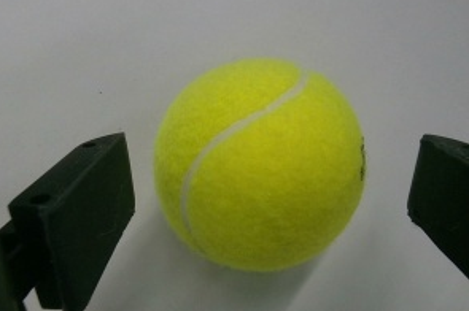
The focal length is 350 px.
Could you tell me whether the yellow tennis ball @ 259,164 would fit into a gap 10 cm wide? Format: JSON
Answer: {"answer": true}
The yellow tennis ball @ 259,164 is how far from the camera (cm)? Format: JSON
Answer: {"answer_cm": 8.1}
